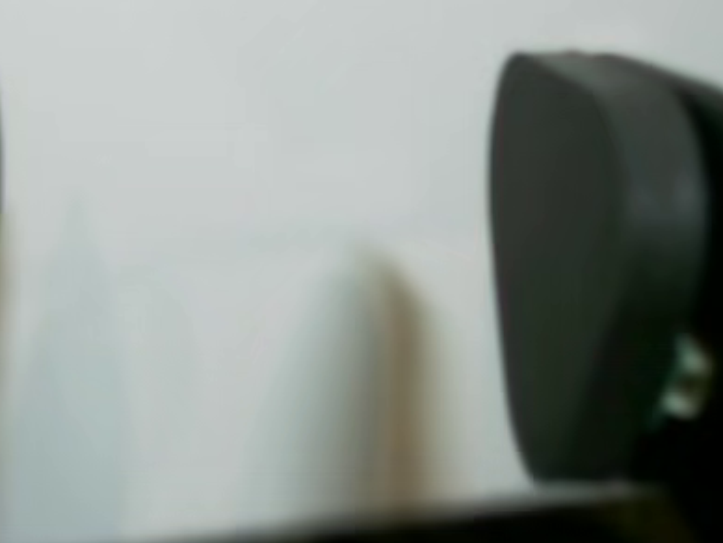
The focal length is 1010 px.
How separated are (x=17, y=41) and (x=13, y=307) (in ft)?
0.122

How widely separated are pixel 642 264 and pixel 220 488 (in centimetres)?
9.6

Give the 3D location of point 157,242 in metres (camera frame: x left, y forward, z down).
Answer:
(0.030, 0.147, -0.004)

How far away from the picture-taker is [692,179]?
7.7 centimetres

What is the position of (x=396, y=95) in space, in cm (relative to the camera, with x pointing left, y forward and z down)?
(-0.5, 15.9, -2.8)

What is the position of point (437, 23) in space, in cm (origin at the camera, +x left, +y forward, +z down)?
(-1.2, 16.0, -4.0)

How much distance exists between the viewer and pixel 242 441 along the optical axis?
157 millimetres

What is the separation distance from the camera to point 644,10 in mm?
175

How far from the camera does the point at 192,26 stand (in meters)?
0.144

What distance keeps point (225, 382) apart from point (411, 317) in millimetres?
32

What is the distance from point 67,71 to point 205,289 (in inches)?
1.50

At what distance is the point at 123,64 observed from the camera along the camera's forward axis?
14.0cm

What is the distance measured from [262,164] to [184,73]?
1.8cm

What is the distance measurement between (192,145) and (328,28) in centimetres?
2.8

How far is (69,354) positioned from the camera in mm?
144

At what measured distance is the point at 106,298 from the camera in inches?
5.71

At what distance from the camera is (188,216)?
148 mm

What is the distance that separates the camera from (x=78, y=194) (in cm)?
14.1
